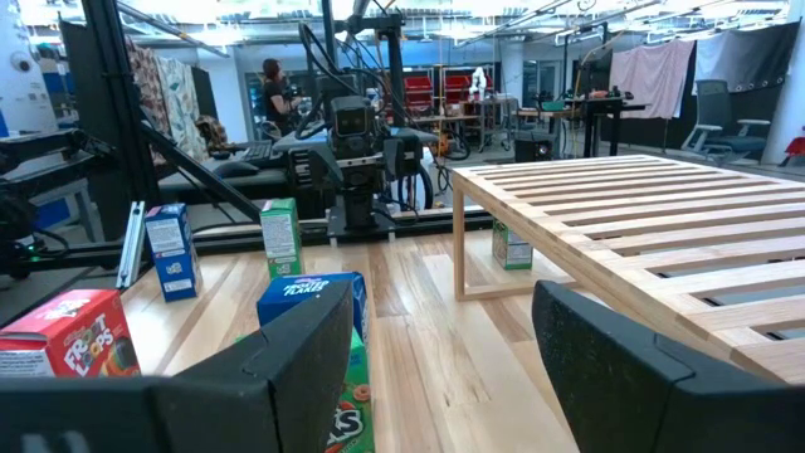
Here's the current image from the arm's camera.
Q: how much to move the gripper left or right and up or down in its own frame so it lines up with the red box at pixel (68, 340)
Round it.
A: Left by 23 centimetres; down by 11 centimetres.
